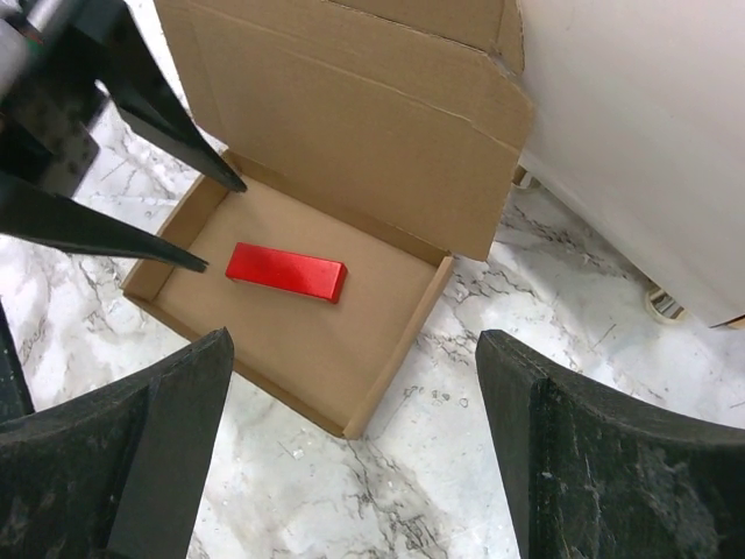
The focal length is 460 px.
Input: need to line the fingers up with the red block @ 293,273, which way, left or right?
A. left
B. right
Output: A
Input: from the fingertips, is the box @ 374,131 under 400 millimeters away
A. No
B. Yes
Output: B
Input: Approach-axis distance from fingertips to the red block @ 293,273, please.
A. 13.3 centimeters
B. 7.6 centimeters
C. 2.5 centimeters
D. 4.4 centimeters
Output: A
